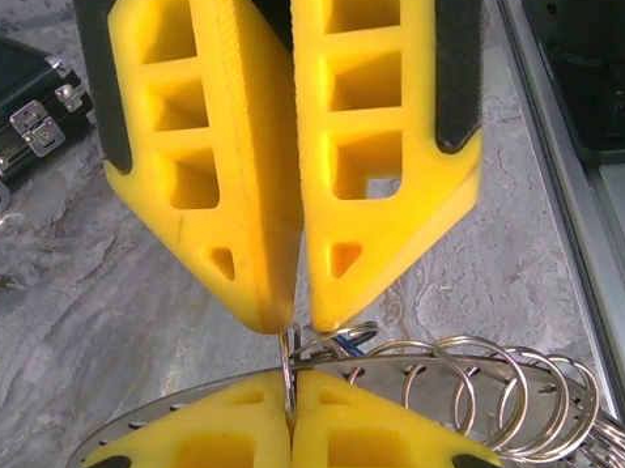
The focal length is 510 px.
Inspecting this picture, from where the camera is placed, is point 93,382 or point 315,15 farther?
point 93,382

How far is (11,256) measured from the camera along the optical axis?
35.1 cm

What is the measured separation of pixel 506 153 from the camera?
1.025ft

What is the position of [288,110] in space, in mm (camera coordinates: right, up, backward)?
(-5, 24, -99)

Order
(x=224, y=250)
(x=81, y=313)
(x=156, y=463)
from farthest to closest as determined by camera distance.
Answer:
(x=81, y=313), (x=224, y=250), (x=156, y=463)

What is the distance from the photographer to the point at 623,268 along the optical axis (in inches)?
9.95

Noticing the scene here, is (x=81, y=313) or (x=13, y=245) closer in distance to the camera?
(x=81, y=313)

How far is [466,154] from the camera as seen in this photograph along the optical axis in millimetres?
69

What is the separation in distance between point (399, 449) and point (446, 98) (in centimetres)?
4.7

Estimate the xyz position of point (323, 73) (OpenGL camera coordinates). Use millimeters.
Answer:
(1, 22, -71)

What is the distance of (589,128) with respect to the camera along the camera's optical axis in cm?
30.0

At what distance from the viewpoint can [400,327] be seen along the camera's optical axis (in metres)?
0.26

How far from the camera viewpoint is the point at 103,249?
1.099 feet

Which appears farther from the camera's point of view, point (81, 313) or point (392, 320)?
point (81, 313)

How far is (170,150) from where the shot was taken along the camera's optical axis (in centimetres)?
8.1

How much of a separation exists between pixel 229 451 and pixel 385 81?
2.28 inches

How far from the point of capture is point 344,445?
73 millimetres

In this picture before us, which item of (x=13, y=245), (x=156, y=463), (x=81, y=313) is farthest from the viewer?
(x=13, y=245)

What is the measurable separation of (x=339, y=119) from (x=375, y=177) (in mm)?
19

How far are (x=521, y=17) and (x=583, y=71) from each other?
0.321 feet

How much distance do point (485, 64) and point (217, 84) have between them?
0.34 meters

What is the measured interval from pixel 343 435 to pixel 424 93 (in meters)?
0.05

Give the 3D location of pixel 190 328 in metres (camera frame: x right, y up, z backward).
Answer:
(-0.068, -0.052, -0.281)
